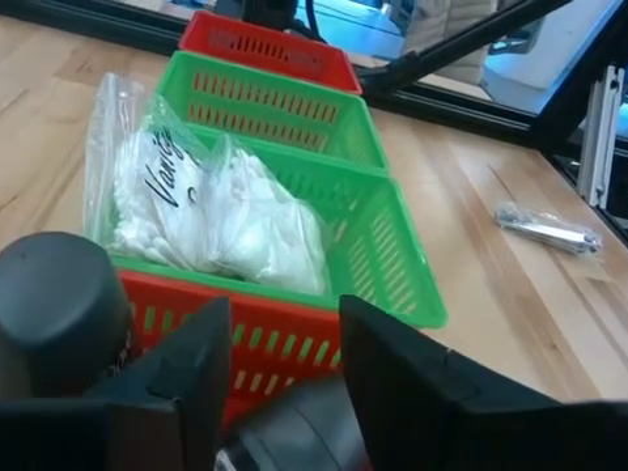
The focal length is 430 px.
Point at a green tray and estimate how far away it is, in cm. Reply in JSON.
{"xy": [263, 105], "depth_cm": 34.0}
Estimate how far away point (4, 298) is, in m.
0.074
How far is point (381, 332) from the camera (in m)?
0.081
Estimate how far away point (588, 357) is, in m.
0.267
